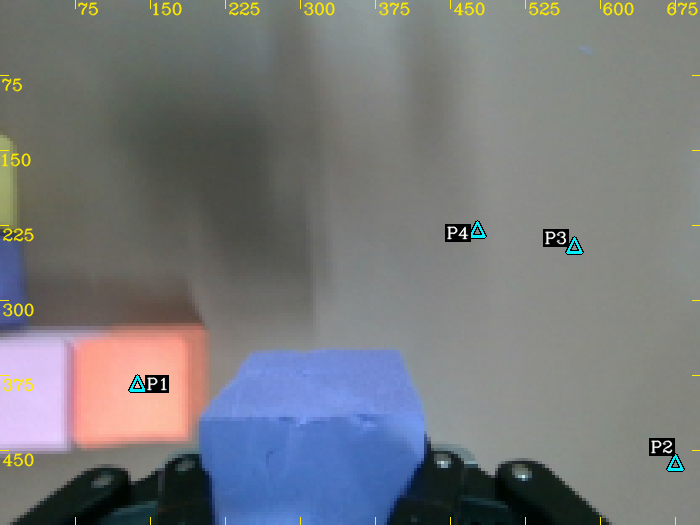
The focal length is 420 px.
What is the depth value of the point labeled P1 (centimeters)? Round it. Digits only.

24

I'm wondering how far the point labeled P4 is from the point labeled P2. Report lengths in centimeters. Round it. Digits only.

27

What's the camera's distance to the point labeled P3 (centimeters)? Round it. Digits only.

35

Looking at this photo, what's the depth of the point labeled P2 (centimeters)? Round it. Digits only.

36

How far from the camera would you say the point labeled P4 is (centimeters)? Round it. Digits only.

34

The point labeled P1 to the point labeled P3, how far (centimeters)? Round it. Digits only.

34

